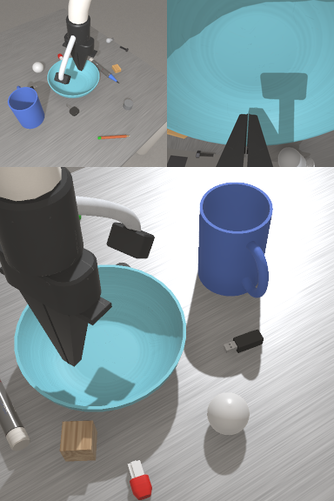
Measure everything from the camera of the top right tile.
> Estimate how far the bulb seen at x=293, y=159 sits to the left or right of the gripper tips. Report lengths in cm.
7.8 cm right
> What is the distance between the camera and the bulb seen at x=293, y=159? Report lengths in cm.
23.3 cm
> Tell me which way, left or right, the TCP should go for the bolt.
left
